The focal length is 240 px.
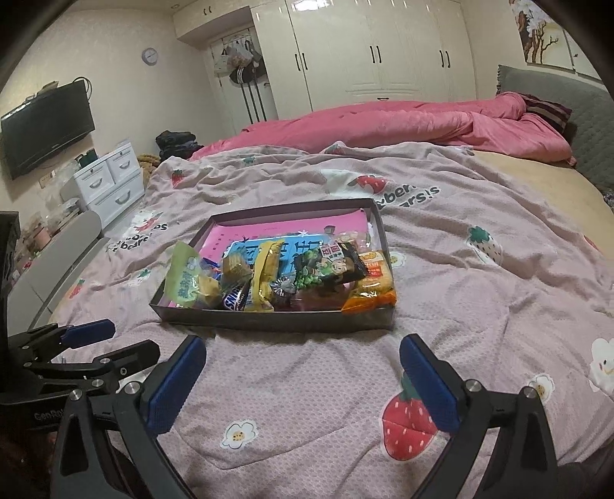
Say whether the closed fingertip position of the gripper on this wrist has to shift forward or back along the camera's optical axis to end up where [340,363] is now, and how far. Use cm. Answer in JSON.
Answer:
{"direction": "forward", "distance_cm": 7.2}

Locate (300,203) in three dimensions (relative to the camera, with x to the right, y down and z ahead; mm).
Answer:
(-6, -110, 389)

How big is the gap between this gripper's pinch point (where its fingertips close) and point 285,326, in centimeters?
11.0

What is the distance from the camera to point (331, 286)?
22.5cm

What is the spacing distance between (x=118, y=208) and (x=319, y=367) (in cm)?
158.2

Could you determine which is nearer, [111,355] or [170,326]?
[111,355]

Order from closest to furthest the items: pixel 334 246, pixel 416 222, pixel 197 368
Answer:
pixel 197 368 → pixel 334 246 → pixel 416 222

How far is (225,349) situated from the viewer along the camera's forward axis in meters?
0.23

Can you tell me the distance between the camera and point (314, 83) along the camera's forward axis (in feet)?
6.34

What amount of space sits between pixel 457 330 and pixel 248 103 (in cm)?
350.1

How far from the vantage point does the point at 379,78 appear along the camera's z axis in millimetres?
1782

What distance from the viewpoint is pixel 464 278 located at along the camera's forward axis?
22.8cm

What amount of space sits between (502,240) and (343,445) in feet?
1.06

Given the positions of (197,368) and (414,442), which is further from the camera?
(414,442)

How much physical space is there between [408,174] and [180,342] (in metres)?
0.51

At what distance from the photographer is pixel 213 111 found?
8.401 feet

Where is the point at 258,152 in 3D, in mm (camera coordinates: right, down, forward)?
(-140, -356, 656)

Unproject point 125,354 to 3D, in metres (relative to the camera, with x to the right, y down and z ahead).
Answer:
(-0.113, 0.055, 0.110)

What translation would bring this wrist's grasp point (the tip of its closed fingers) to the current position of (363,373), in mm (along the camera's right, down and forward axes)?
(51, 55, 58)

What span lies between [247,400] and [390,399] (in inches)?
4.97

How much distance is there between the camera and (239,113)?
8.937 ft

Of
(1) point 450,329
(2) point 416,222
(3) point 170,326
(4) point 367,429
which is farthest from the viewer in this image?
(2) point 416,222

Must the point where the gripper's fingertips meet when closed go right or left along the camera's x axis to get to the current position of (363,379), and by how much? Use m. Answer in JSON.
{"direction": "right", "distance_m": 0.050}

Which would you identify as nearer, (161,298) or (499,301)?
(499,301)

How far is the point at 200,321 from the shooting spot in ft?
0.84

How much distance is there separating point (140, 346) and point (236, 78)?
353.9 centimetres

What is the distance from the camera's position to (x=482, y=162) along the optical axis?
38.8cm
